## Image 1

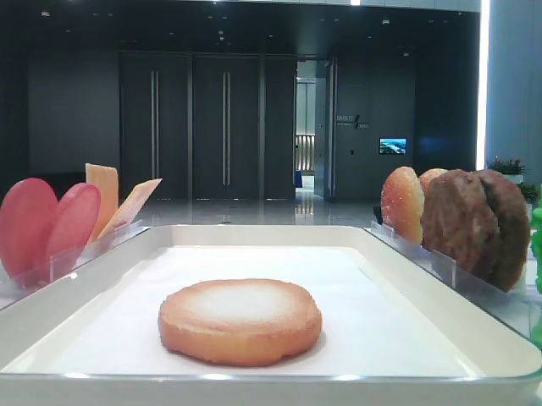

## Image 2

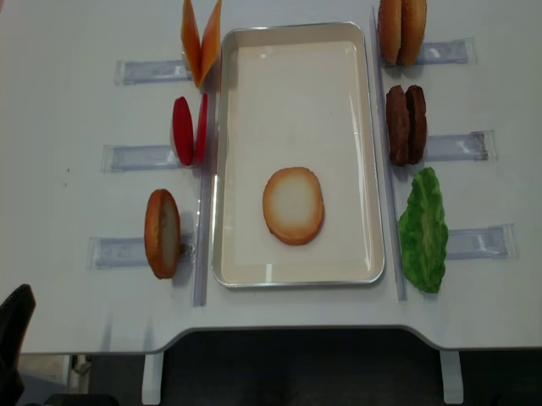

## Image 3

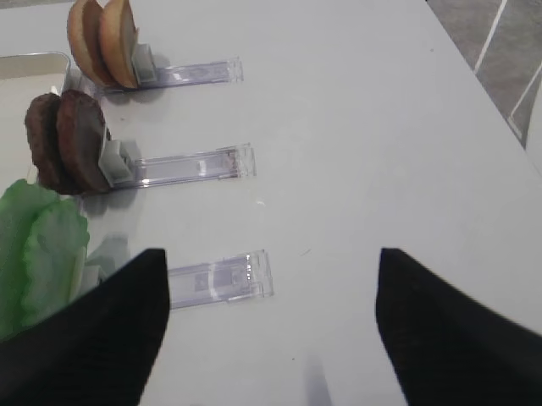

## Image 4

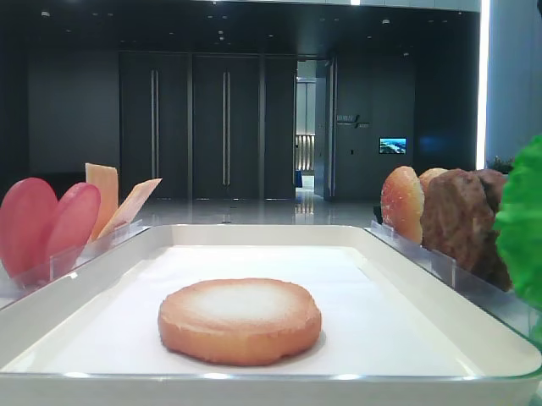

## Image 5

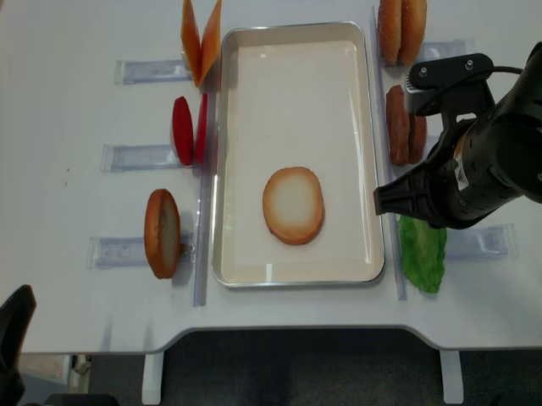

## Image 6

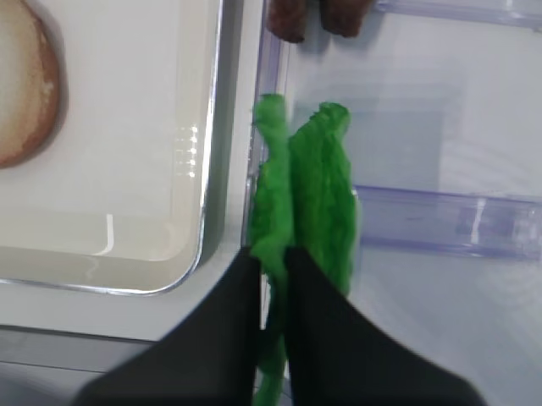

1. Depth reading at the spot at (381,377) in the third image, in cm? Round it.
29
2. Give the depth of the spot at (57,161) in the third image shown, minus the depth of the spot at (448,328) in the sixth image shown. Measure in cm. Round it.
10
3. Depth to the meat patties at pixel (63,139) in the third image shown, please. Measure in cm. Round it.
33
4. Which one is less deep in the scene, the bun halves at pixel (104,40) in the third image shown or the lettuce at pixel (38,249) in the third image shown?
lettuce
